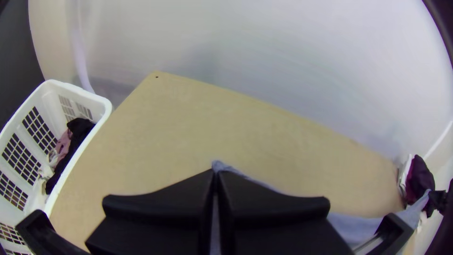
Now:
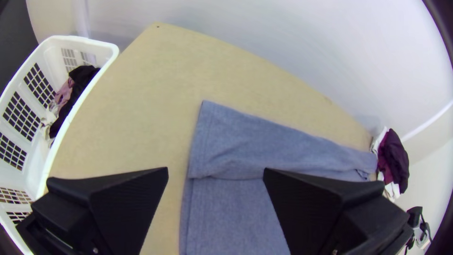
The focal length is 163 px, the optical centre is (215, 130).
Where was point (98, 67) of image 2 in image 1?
[93, 124]
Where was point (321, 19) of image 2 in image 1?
[342, 50]
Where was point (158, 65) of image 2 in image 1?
[154, 131]
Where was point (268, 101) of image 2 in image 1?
[293, 167]
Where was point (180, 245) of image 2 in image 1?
out of view
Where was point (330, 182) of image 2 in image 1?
on the gripper
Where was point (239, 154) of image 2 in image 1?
hidden
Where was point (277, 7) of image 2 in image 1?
[293, 42]
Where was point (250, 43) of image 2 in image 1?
[265, 90]
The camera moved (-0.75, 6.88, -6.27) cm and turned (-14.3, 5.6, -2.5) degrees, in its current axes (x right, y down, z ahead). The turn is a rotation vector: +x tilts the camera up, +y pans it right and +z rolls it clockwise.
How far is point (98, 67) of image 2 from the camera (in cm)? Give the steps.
Same point in image 1: (93, 124)
Lens distortion: too large to triangulate
Estimated depth ≈ 35.3 cm
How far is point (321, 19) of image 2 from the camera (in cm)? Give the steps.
Same point in image 1: (342, 50)
Lens distortion: too large to triangulate
Estimated depth ≈ 30.6 cm
